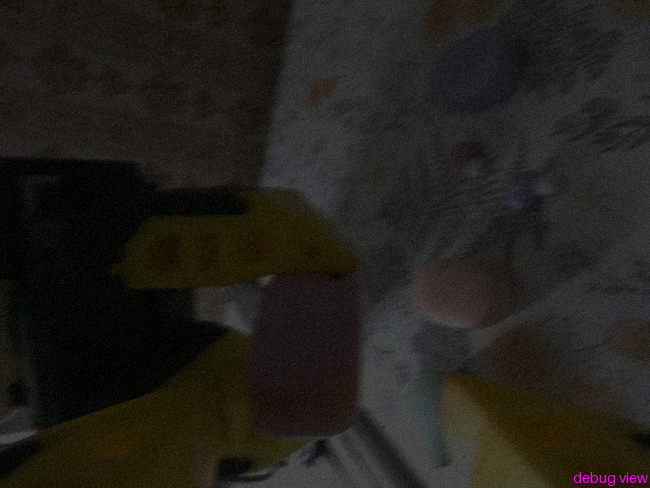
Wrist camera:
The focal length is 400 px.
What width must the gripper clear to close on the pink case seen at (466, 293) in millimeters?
39

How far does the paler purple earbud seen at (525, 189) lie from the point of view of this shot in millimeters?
207

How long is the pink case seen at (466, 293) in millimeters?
57

